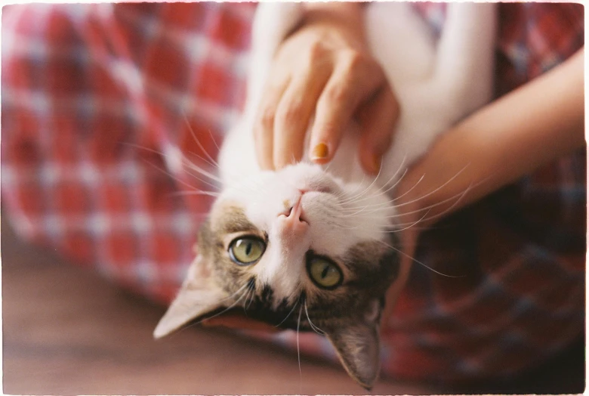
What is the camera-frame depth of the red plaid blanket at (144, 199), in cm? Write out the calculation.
Edge pixels: (3, 199), (588, 199)
Physical size across the line of sight ≈ 28.7 cm
Apparent size = 588 − 3 = 585 px
Focal length ≈ 900 px
Depth = focal length × physical size / apparent size = 900 × 28.7 / 585 = 44.2 cm
